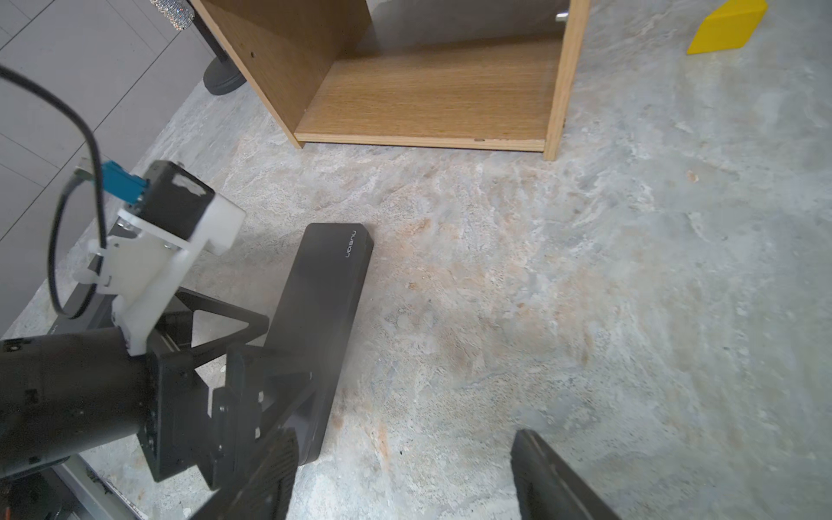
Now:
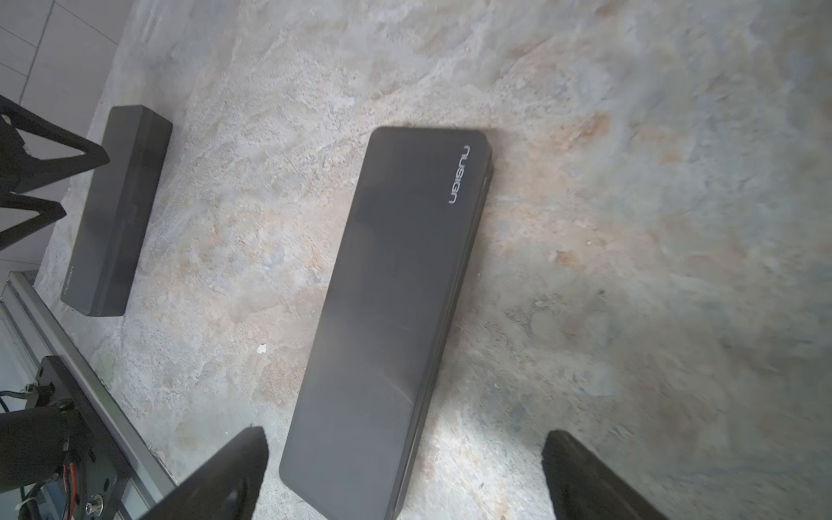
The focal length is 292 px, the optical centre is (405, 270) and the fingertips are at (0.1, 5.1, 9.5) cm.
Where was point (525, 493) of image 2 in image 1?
[394, 420]
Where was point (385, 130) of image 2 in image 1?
[314, 224]
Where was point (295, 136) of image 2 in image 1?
[264, 229]
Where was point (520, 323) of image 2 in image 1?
[392, 322]
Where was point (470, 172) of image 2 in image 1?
[356, 242]
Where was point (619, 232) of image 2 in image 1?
[436, 271]
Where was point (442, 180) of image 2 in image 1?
[342, 247]
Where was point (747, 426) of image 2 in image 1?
[490, 354]
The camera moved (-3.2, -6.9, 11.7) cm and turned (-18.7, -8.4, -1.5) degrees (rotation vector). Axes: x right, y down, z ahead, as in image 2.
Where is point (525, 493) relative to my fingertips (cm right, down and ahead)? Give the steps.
In image 1: (394, 420)
Lens distortion: small
With the camera's turn undone = (394, 420) rotated by (18.7, 8.4, 1.5) degrees = (434, 314)
Shift in y = 314 - 493 = -179 px
Pixels from centre = 314 - 270 = 44 px
Depth = (focal length × move down - pixels from centre × move ahead) / shift = (292 × (-6.9) - 44 × 11.7) / (-179) = (-2014.8 - 514.8) / (-179) = -2529.6 / (-179) = 14.1 cm
Right of the camera ≈ 5.8 cm
Down from the camera ≈ 10.1 cm
Offset = (right, down, depth) - fingertips = (5.8, 10.1, 14.1) - (0.1, 5.1, 9.5) = (5.7, 5.0, 4.6) cm
Between the fingers? no
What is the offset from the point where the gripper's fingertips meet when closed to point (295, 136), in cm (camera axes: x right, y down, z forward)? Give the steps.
In image 1: (264, 229)
Lens distortion: small
With the camera's turn undone = (264, 229) rotated by (18.7, 8.4, 1.5) degrees = (305, 126)
Shift in x = 305 - 295 = 10 px
Pixels from centre = 305 - 405 = -100 px
Depth = (focal length × move right - pixels from centre × move ahead) / shift = (292 × (-3.2) - (-100) × 11.7) / 10 = (-934.4 - (-1170)) / 10 = 235.6 / 10 = 23.6 cm
Right of the camera ≈ -8.9 cm
Down from the camera ≈ -10.2 cm
Offset = (right, down, depth) - fingertips = (-8.9, -10.2, 23.6) - (0.1, 5.1, 9.5) = (-9.0, -15.3, 14.1) cm
Between the fingers? no
